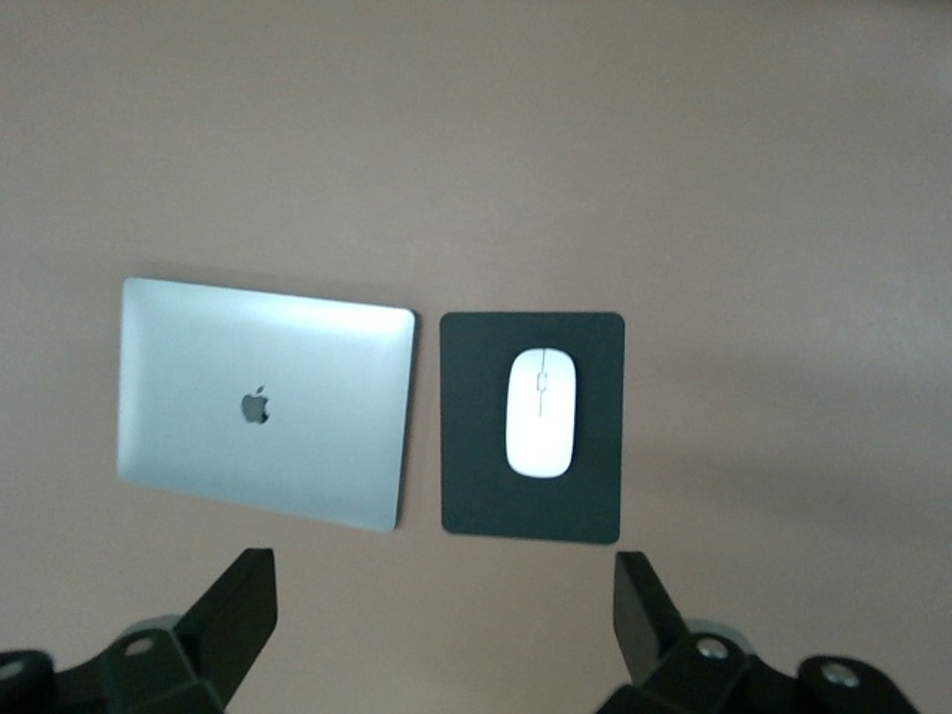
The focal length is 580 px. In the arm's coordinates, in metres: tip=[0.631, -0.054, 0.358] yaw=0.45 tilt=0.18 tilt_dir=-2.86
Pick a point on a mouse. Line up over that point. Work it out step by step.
Mouse: pixel (540, 405)
Going straight down, the gripper lands at: (537, 410)
Offset right in the picture ~ 0.003 m
Offset up in the picture ~ 0.005 m
Picture right, in the arm's axes = (cos(yaw), sin(yaw)) = (cos(0.45), sin(0.45)) = (0.900, 0.435)
Picture up, in the arm's axes = (-sin(yaw), cos(yaw)) = (-0.435, 0.900)
Move = offset right * picture right + offset up * picture up = 0.003 * (0.900, 0.435) + 0.005 * (-0.435, 0.900) = (0.001, 0.006) m
New position = tip + move = (0.631, -0.054) + (0.001, 0.006) = (0.632, -0.048) m
Length of the move = sqrt(0.001**2 + 0.006**2) = 0.006 m
Lined up to begin with (within 0.02 m)? 0.006 < 0.02, so yes
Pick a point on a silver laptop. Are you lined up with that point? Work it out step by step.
Silver laptop: pixel (262, 400)
Going straight down, the gripper lands at: (537, 410)
Offset right in the picture ~ -0.266 m
Offset up in the picture ~ 0.006 m
Picture right, in the arm's axes = (cos(yaw), sin(yaw)) = (cos(0.45), sin(0.45)) = (0.900, 0.435)
Picture up, in the arm's axes = (-sin(yaw), cos(yaw)) = (-0.435, 0.900)
Move = offset right * picture right + offset up * picture up = -0.266 * (0.900, 0.435) + 0.006 * (-0.435, 0.900) = (-0.242, -0.110) m
New position = tip + move = (0.631, -0.054) + (-0.242, -0.110) = (0.389, -0.164) m
Length of the move = sqrt((-0.242)**2 + (-0.110)**2) = 0.266 m
Lined up (within 0.02 m)? 0.266 >= 0.02, so no
